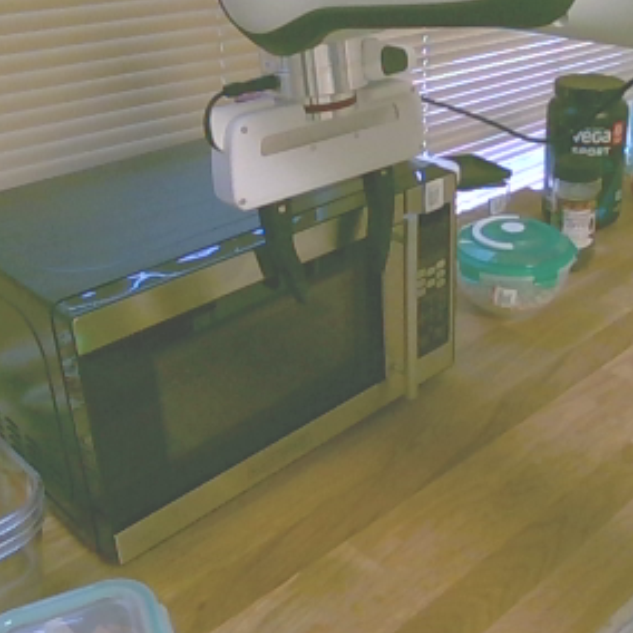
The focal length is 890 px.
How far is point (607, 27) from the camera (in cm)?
47.4
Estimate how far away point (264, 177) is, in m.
0.702
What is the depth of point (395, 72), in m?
0.742
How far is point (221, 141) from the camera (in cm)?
68.3
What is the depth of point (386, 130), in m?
0.770
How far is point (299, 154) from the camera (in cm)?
71.8
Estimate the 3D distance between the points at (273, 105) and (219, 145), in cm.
5.2
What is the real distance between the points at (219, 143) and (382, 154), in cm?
15.1
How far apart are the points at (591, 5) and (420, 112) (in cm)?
33.0
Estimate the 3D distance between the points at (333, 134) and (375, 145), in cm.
4.6
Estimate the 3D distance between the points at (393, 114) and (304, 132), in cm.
9.3
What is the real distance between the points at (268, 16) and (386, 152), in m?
0.239
